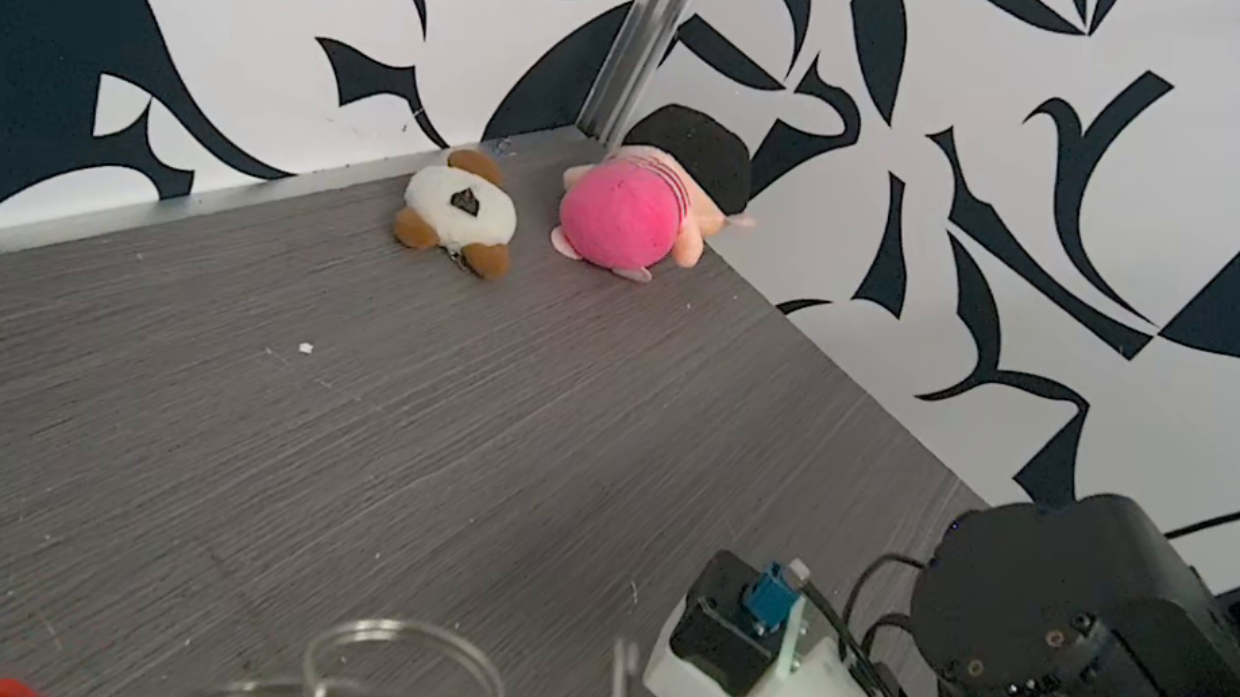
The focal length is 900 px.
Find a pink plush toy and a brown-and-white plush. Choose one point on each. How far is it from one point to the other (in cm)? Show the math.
Pink plush toy: pixel (641, 213), depth ≈ 66.0 cm
Brown-and-white plush: pixel (454, 213), depth ≈ 59.6 cm
Gap across the image ≈ 12.6 cm
Depth gap = 66.0 − 59.6 = 6.4 cm
Distance = √(gap across the image² + depth gap²) = √(12.6² + 6.4²) = 14.1 cm
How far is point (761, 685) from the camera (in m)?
0.297
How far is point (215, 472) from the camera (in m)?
0.411
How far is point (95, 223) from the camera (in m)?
0.495
